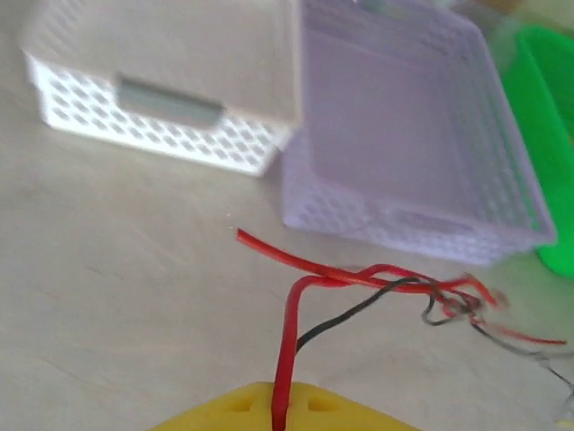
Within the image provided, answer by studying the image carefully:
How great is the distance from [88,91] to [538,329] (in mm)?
479

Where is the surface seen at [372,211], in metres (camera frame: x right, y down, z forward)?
(0.072, -0.003, 0.381)

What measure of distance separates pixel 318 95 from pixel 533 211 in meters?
0.259

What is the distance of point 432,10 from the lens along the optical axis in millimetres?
581

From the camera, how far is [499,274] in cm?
48.9

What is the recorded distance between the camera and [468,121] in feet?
1.856

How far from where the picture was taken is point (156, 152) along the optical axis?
0.405 metres

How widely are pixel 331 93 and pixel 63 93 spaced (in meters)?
0.304

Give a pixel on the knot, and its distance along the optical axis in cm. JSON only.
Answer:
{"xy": [455, 296], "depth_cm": 44.8}

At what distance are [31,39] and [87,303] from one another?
0.624 ft

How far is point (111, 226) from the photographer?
353 millimetres

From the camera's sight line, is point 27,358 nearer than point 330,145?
Yes

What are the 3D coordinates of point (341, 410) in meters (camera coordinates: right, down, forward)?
(0.009, 0.034, 0.076)

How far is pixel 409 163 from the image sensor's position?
0.529 meters

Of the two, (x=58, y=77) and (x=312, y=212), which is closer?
(x=58, y=77)

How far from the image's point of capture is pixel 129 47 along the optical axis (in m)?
0.458

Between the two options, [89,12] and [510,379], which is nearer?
[510,379]

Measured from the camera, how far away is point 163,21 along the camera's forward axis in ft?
1.632

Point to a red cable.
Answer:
(289, 329)
